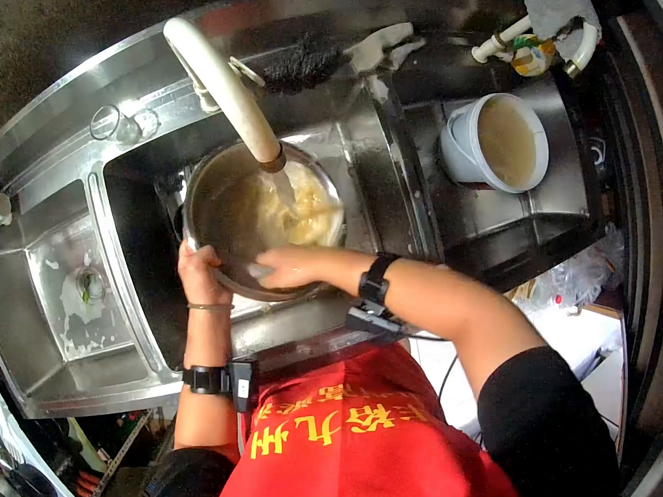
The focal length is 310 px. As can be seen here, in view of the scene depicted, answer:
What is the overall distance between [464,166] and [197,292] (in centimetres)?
62.8

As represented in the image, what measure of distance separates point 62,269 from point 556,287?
6.846 feet

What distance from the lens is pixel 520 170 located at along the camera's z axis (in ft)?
2.17

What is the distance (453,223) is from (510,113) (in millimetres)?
353

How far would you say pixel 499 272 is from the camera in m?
0.56

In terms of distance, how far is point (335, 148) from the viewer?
2.411 feet

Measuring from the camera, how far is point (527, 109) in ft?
2.01

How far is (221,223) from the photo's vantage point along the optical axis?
50.0cm

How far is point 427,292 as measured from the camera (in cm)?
30.1

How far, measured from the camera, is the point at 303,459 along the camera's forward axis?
21.8 cm

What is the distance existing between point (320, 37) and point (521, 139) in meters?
0.56

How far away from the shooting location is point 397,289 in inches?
12.79

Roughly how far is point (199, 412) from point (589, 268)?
1799 mm

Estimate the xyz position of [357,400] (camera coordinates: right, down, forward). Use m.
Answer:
(0.030, 0.164, 0.299)

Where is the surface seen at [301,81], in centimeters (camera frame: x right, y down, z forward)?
(-4.7, -27.3, 44.2)

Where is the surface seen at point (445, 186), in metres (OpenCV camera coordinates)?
(0.321, -0.173, 0.802)

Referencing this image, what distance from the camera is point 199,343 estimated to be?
33.9 cm
